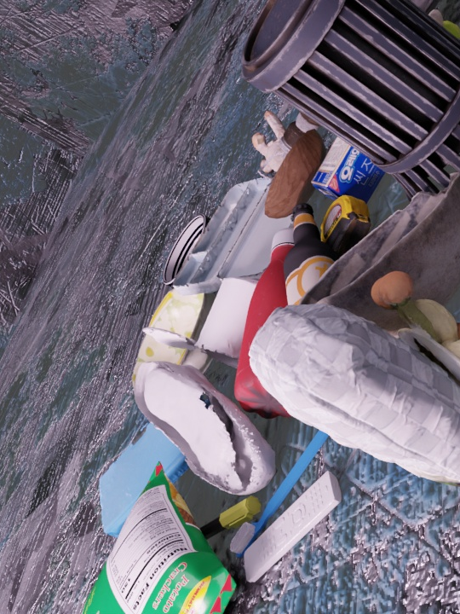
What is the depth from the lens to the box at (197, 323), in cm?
94.1
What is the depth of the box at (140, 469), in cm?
100.9
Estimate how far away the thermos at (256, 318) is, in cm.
85.1
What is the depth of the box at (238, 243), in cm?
104.2
